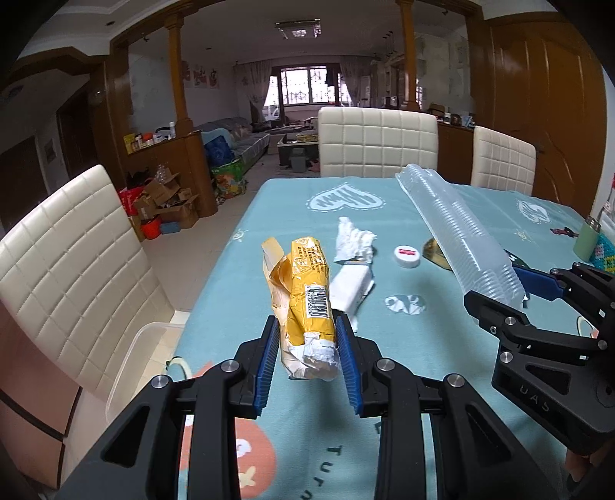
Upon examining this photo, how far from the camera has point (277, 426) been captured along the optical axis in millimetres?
161

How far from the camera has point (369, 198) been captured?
49.4cm

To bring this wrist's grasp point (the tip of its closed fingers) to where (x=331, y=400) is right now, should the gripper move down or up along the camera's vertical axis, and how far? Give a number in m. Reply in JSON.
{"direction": "down", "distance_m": 0.086}

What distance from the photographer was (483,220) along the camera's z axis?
0.412 metres

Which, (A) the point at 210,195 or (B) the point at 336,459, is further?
(A) the point at 210,195

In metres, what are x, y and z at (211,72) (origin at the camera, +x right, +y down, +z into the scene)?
(-1.860, -3.624, 3.175)

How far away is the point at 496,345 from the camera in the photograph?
0.194m

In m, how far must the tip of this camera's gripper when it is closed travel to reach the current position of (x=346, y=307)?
0.105

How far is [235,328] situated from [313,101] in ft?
19.728

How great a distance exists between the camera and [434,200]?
180 mm

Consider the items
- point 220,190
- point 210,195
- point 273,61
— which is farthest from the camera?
point 273,61

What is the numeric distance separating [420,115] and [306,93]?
544.3 centimetres

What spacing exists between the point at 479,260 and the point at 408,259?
0.562ft

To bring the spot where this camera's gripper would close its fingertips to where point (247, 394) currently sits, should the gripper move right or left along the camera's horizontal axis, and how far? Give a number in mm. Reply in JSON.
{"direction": "left", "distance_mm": 19}

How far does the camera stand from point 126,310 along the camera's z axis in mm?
458

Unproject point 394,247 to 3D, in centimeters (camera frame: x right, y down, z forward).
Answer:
(13.4, -2.2, 34.9)

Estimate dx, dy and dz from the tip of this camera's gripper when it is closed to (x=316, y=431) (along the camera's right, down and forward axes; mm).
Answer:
(7, 104, 26)

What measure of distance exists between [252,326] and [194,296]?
1.296 m

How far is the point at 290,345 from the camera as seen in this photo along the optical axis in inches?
4.25

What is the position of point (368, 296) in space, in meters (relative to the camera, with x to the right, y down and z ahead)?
(0.072, 0.042, 0.275)

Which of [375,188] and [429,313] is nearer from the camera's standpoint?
[429,313]

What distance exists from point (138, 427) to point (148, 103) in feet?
9.568

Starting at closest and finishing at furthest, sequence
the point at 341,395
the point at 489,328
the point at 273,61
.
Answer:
the point at 489,328 → the point at 341,395 → the point at 273,61

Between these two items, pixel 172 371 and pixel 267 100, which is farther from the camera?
pixel 267 100

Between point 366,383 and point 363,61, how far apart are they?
617.3cm

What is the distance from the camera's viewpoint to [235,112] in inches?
179.76

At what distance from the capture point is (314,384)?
0.193m
